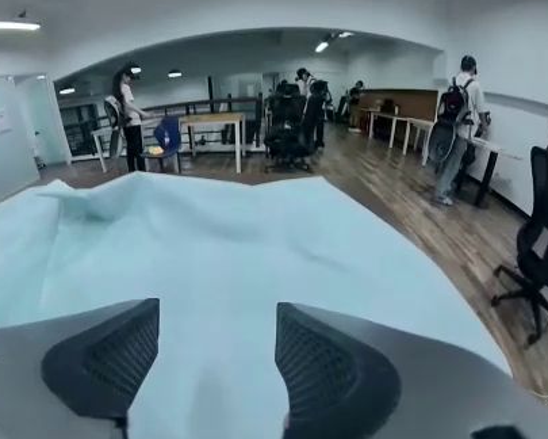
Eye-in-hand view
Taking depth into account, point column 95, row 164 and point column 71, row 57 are 2.4 metres apart.
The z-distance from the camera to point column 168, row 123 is 2.1 metres.
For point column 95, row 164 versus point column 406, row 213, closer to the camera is point column 406, row 213.
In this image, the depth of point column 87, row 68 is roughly 2.3 metres.
